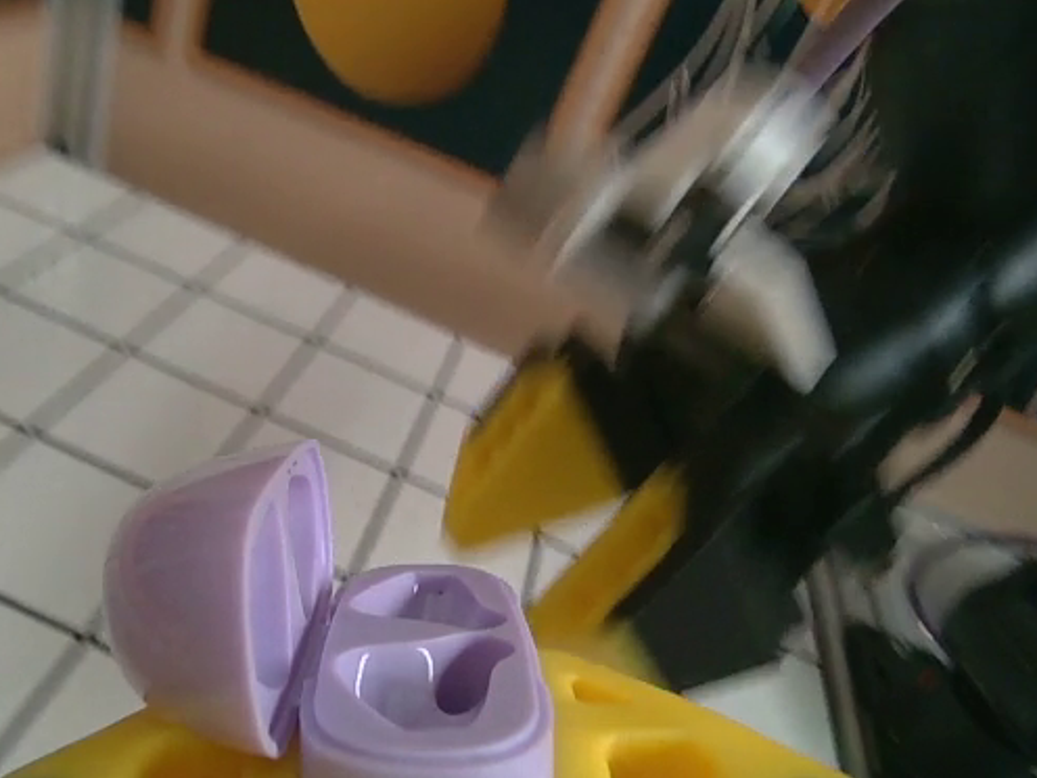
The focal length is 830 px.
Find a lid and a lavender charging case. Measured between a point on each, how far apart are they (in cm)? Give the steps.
Lid: pixel (218, 567), depth ≈ 6.5 cm
Lavender charging case: pixel (408, 687), depth ≈ 7.2 cm
Offset in the image plane ≈ 1.9 cm
Depth offset = 7.2 - 6.5 = 0.7 cm
Total distance = sqrt(offset in the image plane^2 + depth offset^2) = sqrt(1.9^2 + 0.7^2) = 2.0 cm
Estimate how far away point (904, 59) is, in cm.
18.5
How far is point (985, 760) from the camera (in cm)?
43.9
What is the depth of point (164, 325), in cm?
58.2
